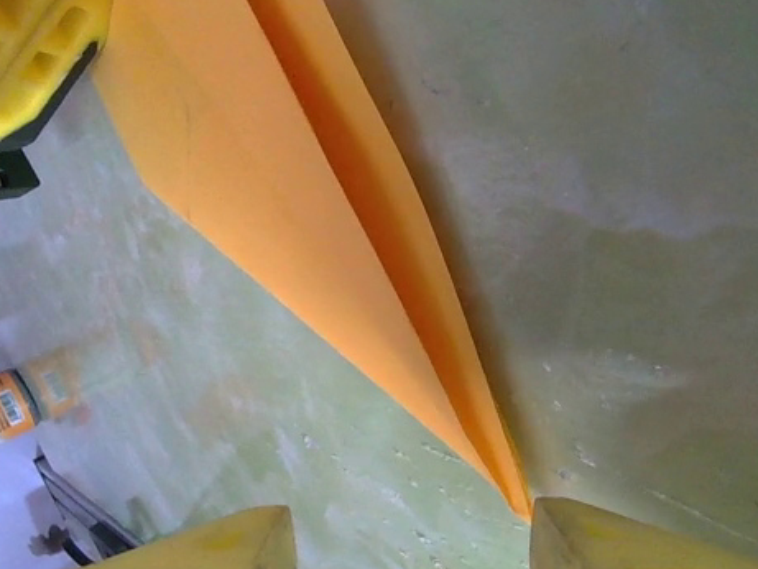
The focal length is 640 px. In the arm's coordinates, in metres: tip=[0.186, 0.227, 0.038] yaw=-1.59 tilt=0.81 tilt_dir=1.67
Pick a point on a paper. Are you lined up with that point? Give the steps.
Paper: pixel (201, 87)
Going straight down, the gripper lands at: (525, 439)
Error right in the image: about -0.085 m
Error up in the image: about 0.046 m
Image right, in the arm's axes = (cos(yaw), sin(yaw)) = (cos(-1.59), sin(-1.59)) = (-0.019, -1.000)
Image up, in the arm's axes = (-sin(yaw), cos(yaw)) = (1.000, -0.019)
Move = error right * image right + error up * image up = -0.085 * (-0.019, -1.000) + 0.046 * (1.000, -0.019) = (0.048, 0.084) m
New position = tip + move = (0.186, 0.227) + (0.048, 0.084) = (0.234, 0.311) m
Length of the move = sqrt(0.048^2 + 0.084^2) = 0.097 m
Lined up (within 0.02 m)? 0.097 >= 0.02, so no
